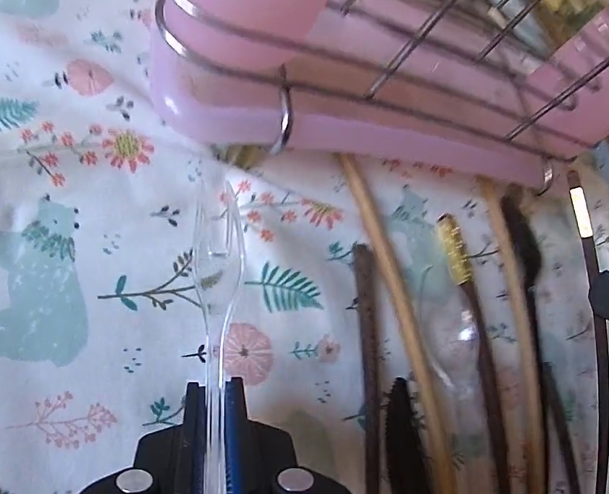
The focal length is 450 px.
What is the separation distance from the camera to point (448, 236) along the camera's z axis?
8.43 inches

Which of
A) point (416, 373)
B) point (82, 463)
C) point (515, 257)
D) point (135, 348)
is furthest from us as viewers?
point (515, 257)

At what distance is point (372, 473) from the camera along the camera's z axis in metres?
0.155

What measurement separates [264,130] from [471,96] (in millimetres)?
127

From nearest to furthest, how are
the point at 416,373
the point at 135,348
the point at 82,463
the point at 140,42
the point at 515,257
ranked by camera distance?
the point at 82,463
the point at 135,348
the point at 416,373
the point at 140,42
the point at 515,257

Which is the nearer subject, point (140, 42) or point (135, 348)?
point (135, 348)

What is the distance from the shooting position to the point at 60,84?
163 mm

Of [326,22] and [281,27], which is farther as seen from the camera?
[326,22]

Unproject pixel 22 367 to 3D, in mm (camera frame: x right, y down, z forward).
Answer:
(-89, 38, 117)

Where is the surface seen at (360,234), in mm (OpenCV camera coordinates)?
(25, -6, 195)

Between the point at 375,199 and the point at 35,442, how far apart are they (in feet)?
0.566

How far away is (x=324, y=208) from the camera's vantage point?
192 mm

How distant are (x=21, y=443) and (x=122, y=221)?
3.45 inches

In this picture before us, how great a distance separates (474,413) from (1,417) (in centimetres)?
19.1

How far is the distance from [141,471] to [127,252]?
0.094 metres

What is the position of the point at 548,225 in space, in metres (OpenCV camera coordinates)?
(0.174, -0.018, 0.281)

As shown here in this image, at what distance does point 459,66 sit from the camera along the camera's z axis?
23.1 cm

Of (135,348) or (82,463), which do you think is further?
(135,348)

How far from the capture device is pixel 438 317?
19.6 cm

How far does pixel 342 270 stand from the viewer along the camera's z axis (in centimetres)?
18.4

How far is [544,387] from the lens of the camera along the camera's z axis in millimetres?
211

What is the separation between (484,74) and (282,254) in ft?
0.580

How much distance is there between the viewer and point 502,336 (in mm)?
213
